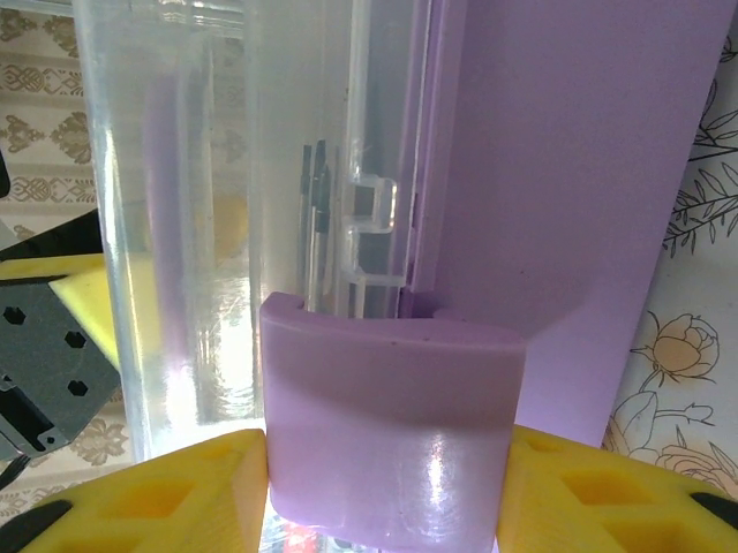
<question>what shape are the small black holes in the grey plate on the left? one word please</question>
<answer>hexagonal</answer>
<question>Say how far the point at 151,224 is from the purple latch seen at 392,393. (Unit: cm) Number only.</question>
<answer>6.0</answer>
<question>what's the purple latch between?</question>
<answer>the two gripper fingers</answer>
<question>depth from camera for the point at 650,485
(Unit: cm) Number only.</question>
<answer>6.5</answer>
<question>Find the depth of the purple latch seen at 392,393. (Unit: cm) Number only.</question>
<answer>7.2</answer>
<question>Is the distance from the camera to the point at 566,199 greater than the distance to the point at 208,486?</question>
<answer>yes</answer>
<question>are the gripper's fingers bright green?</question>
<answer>no, the gripper's fingers are yellow.</answer>
